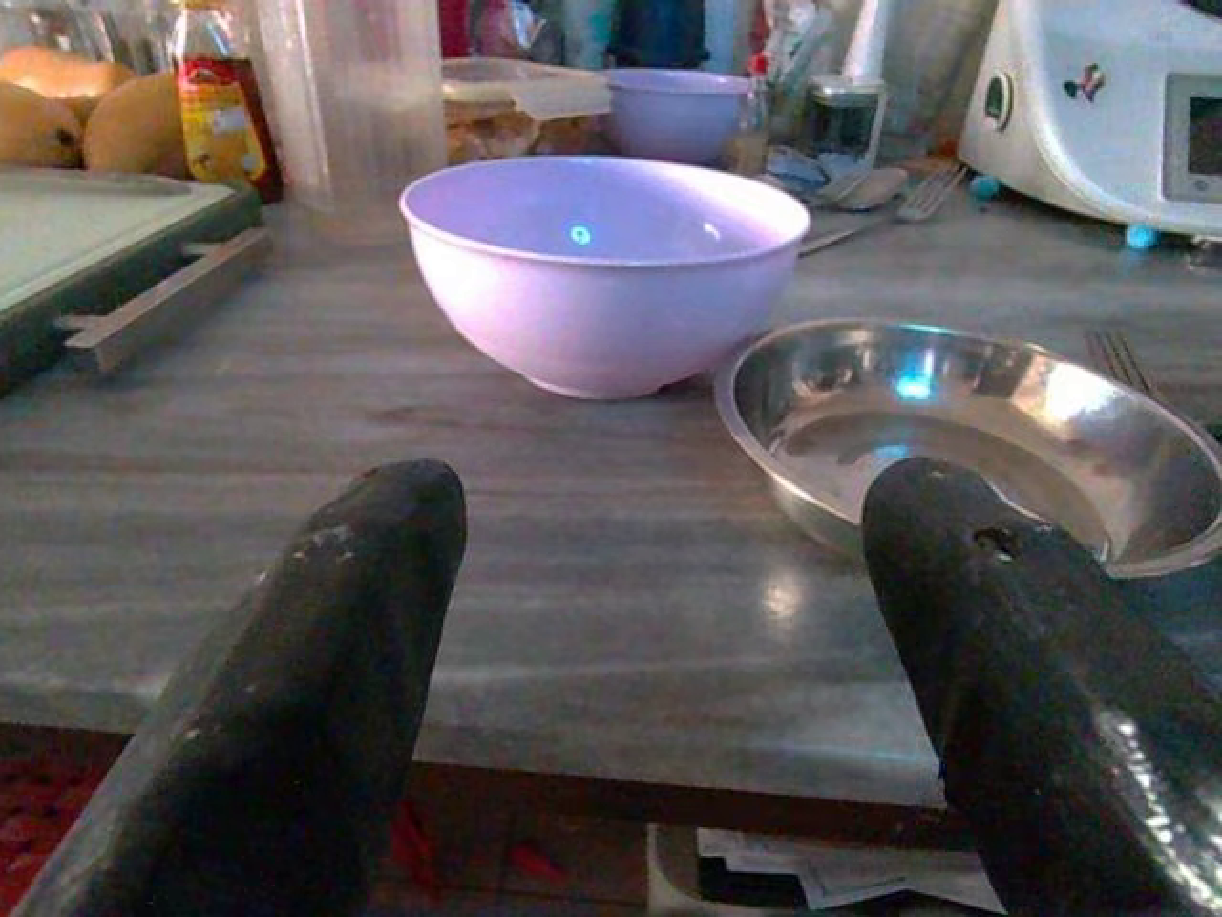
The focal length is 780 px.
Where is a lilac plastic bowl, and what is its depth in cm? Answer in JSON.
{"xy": [604, 276], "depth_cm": 21.6}
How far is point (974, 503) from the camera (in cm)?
8.3
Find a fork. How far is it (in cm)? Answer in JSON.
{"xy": [936, 190], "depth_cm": 56.4}
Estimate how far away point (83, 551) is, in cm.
19.5
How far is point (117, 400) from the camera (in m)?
0.259
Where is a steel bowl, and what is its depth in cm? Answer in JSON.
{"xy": [825, 402], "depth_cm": 25.5}
